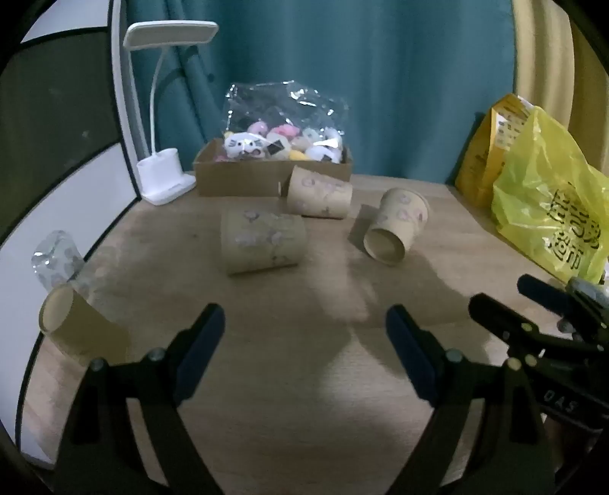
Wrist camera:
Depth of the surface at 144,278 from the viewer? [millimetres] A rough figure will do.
235 millimeters, roughly.

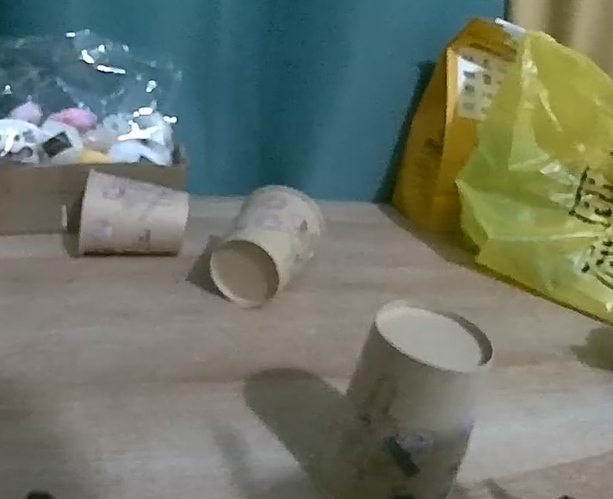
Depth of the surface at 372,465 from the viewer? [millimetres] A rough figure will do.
201 millimeters, roughly.

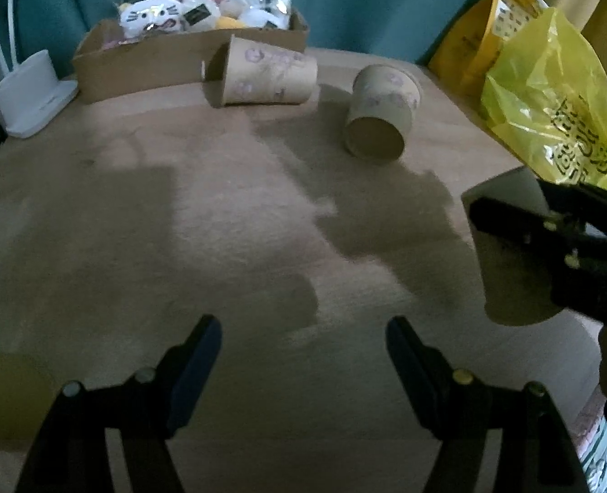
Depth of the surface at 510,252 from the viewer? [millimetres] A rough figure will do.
122 millimeters, roughly.

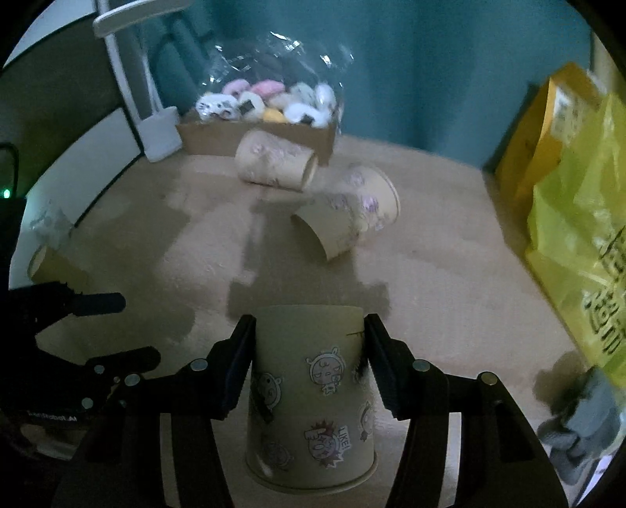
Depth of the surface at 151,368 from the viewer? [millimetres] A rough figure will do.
122 millimeters, roughly.

